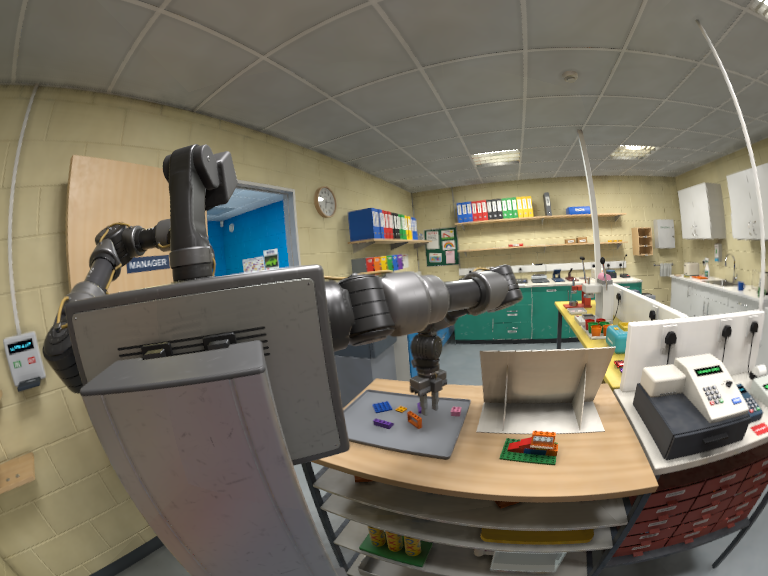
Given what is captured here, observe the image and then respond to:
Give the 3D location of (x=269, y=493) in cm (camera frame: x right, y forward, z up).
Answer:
(-10.8, 20.9, -19.3)

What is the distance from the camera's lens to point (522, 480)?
549mm

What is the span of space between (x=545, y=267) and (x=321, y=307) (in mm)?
4592

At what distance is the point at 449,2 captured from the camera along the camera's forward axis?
75.9 cm

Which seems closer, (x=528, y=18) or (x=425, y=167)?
(x=528, y=18)

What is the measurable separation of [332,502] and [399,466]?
1.305ft

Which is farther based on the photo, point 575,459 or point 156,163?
point 156,163

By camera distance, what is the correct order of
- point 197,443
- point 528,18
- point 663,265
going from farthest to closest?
point 663,265, point 528,18, point 197,443

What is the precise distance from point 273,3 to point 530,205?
4103 millimetres

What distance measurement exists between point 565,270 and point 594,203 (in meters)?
2.25

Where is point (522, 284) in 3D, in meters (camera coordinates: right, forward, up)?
(1.954, 3.768, 0.049)

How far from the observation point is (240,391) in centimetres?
19.9

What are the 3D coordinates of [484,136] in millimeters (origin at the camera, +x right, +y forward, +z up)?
(949, 2363, 1430)

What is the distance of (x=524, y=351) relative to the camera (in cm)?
75.0

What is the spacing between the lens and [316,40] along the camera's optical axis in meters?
0.97

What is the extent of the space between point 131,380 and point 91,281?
1.389 ft

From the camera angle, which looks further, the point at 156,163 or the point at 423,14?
the point at 156,163

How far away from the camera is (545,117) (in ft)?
6.05

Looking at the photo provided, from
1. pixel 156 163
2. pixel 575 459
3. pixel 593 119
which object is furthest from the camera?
pixel 593 119

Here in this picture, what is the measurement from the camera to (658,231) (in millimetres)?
3049

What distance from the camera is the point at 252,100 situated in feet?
4.55

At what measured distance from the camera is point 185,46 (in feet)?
2.42

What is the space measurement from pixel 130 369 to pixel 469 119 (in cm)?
249.3
